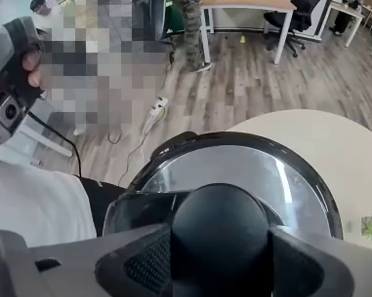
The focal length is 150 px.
Find the distance between the spot at (303, 63) and the camera.
1. 1.5 m
2. 0.8 m
3. 0.4 m
1
Along the viewing direction, how far away is the spot at (235, 39)?
1. 1.0 m
2. 2.0 m
3. 0.5 m
4. 0.3 m
2
Quick one: depth of the spot at (152, 113)?
1. 6.1 m
2. 1.6 m
3. 3.9 m
4. 2.5 m
2
Give an estimate of the distance between the spot at (135, 85) and the spot at (161, 118).
1. 1.5 m
2. 1.1 m
3. 0.8 m
3
Assess if the spot at (287, 75) is at a larger distance from the camera than the spot at (135, 85).
1. No
2. Yes
1
